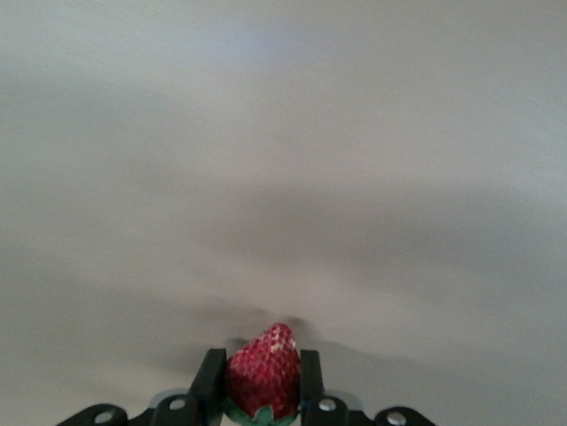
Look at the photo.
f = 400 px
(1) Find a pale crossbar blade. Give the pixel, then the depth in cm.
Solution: This image doesn't seem to have a pale crossbar blade in it.
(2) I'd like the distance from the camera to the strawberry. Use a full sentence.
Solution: The strawberry has a depth from the camera of 13.6 cm.
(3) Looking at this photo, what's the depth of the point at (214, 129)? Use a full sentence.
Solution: The point at (214, 129) appears at a camera distance of 15.0 cm.
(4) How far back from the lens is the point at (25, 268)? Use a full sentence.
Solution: The depth of the point at (25, 268) is 16.5 cm.
